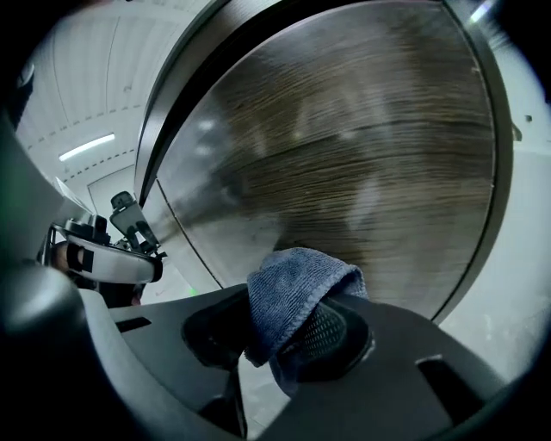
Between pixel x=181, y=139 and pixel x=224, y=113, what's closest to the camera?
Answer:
pixel x=224, y=113
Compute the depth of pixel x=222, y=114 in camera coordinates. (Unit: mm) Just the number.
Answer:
76
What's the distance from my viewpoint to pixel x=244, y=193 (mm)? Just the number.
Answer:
100
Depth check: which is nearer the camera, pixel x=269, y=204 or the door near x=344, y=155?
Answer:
door near x=344, y=155
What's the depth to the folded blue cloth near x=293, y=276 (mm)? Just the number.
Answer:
75
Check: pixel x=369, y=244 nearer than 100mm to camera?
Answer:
Yes.
